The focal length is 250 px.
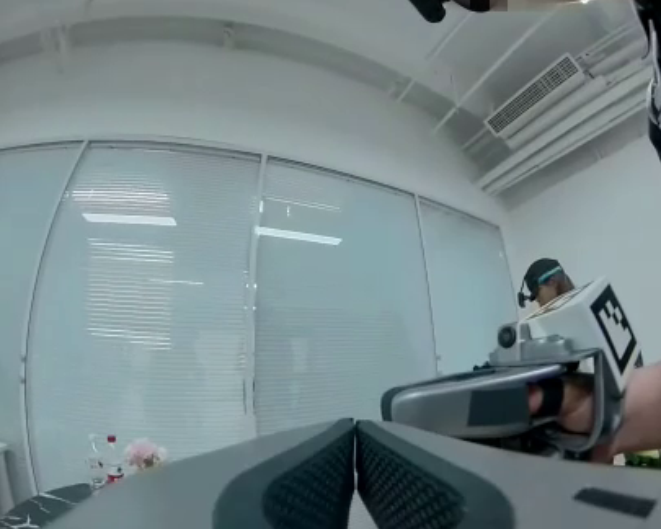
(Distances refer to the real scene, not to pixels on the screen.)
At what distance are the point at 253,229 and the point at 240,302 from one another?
0.401 m

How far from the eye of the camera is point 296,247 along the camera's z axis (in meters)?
1.341

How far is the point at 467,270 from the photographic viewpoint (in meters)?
1.746

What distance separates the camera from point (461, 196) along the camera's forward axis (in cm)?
205.6

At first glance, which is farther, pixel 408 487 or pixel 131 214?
pixel 131 214

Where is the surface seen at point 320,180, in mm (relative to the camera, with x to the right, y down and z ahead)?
(-66, -542, 1571)

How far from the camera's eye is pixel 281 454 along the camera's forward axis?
68 mm

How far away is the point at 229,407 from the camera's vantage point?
948mm

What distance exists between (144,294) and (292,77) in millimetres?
2003

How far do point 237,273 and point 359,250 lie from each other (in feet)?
2.305

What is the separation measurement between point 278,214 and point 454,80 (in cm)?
202.9

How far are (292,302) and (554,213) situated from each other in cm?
248.9

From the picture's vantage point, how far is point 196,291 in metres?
1.096

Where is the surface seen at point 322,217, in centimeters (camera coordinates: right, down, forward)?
(-4.9, -27.7, 146.5)

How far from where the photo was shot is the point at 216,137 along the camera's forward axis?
1424 millimetres

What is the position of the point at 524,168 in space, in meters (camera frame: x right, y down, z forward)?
(1.793, -0.964, 1.885)

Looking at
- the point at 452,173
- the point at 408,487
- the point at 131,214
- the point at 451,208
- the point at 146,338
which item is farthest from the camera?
the point at 452,173

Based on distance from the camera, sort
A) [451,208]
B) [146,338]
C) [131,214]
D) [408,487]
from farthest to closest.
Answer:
1. [451,208]
2. [131,214]
3. [146,338]
4. [408,487]

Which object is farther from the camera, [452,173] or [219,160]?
[452,173]

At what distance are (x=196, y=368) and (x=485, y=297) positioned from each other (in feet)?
6.518

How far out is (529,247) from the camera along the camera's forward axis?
1.961 m

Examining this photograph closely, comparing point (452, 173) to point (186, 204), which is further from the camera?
point (452, 173)

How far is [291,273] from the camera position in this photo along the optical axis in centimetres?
127.4
